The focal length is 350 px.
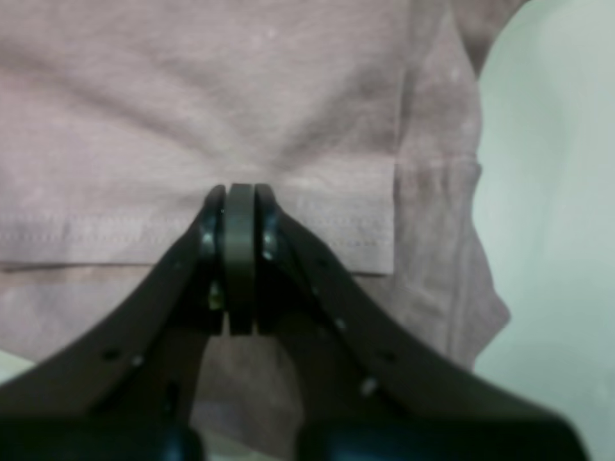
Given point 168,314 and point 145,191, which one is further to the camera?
point 145,191

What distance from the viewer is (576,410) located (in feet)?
0.441

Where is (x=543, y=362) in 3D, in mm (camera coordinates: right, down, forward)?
(82, 46, 132)

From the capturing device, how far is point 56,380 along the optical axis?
47 mm

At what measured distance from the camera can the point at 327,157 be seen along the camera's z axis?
0.121m

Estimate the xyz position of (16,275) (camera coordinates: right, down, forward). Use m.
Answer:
(-0.100, 0.016, 0.111)

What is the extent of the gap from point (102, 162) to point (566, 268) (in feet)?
0.546

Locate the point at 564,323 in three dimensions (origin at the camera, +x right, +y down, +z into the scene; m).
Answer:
(0.089, 0.032, 0.133)

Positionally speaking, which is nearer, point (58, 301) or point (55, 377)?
point (55, 377)

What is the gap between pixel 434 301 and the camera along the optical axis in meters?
0.118

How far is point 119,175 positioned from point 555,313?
0.525ft

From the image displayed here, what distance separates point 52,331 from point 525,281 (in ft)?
0.534

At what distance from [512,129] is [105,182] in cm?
14.1

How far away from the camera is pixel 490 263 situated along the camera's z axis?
127 mm

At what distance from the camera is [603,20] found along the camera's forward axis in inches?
5.17

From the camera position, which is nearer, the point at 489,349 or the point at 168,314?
the point at 168,314

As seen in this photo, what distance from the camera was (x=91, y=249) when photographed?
0.113 m

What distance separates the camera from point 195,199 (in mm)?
118

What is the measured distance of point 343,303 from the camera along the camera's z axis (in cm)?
7.0

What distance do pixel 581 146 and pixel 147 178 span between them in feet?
0.495

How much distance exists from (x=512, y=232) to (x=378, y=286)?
0.169 feet
